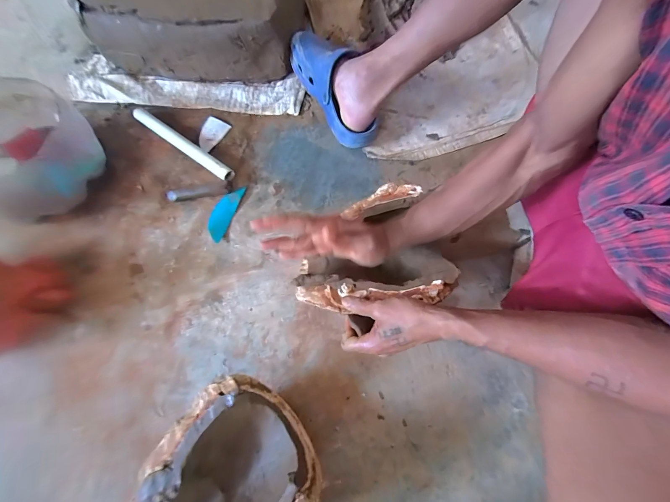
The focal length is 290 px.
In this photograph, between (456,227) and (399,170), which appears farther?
(399,170)

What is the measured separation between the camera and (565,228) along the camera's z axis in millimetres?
379

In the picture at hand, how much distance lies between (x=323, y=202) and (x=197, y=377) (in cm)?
35.8

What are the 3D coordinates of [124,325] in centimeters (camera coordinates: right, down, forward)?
(-34.4, 12.2, 47.3)

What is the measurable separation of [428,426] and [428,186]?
15.84 inches

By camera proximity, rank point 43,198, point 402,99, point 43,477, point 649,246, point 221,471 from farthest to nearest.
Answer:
point 402,99
point 43,198
point 43,477
point 221,471
point 649,246

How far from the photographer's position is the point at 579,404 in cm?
29.7

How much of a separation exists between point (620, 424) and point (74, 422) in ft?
2.242

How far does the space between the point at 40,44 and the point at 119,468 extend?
0.966 meters

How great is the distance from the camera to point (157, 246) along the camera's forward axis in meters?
0.523

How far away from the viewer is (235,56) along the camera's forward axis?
0.579 m

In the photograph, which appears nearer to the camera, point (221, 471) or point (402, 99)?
point (221, 471)

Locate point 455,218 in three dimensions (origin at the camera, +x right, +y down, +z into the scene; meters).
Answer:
(0.159, -0.044, 0.383)

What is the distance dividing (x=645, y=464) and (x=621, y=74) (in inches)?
13.17

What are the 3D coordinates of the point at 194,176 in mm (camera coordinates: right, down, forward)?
(-280, -149, 576)

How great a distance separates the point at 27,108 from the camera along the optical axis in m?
0.543

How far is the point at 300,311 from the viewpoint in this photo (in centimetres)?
47.8

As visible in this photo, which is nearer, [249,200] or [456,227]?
[456,227]

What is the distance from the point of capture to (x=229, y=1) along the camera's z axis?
1.878ft

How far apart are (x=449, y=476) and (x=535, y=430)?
13.7 cm

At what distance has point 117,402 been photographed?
441mm

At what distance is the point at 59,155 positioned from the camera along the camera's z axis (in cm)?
47.2

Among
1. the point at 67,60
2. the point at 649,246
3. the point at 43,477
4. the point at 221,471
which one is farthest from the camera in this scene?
the point at 67,60
